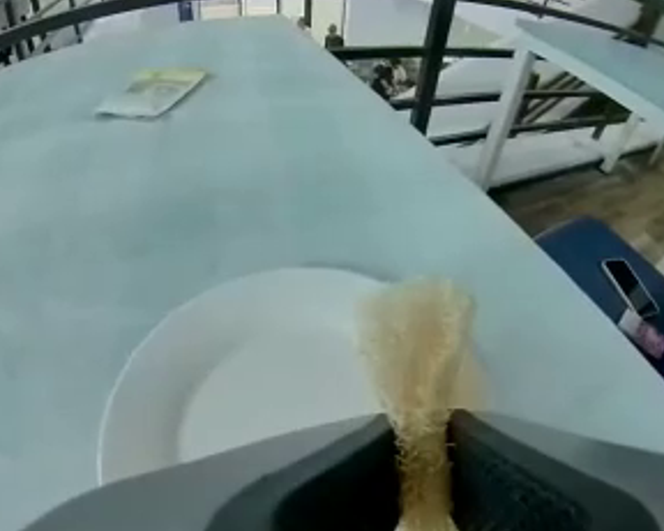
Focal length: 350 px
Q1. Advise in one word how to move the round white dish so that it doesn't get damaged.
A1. Carefully

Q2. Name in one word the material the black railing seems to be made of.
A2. Metal

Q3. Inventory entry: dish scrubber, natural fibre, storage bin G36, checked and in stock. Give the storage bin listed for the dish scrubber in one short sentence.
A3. The dish scrubber is listed in storage bin G36.

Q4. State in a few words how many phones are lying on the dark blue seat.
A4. One phone

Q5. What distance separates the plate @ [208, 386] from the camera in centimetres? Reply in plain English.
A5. It's roughly 14.2 centimeters from the lens.

